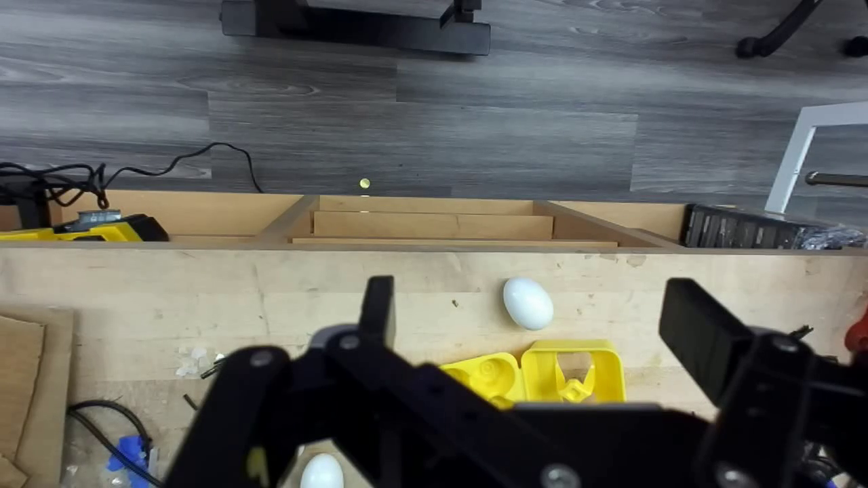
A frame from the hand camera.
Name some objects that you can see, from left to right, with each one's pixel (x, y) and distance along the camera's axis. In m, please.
- brown cardboard piece: [38, 455]; 0.494 m
- black cable: [64, 191]; 0.752 m
- yellow black power tool: [100, 225]; 0.722 m
- blue tape: [131, 446]; 0.514 m
- yellow plastic egg holder: [498, 378]; 0.553 m
- white egg: [527, 303]; 0.518 m
- white metal frame: [810, 118]; 1.650 m
- clear plastic bag: [838, 237]; 1.076 m

